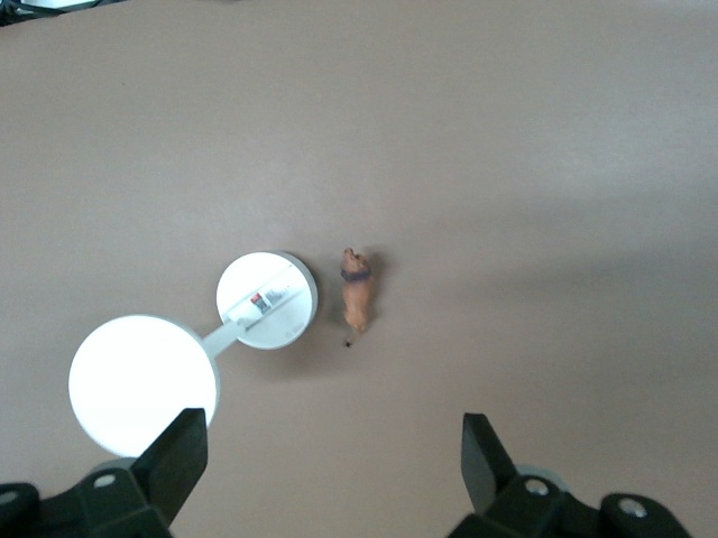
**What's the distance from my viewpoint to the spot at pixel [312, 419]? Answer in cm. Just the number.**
57.5

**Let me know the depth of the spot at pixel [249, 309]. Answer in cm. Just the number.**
53.3

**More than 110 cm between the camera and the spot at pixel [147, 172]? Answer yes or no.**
no

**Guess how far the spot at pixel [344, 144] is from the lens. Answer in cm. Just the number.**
52.0

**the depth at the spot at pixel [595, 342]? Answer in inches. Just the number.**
20.8

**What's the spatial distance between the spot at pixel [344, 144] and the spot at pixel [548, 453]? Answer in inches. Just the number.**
18.3

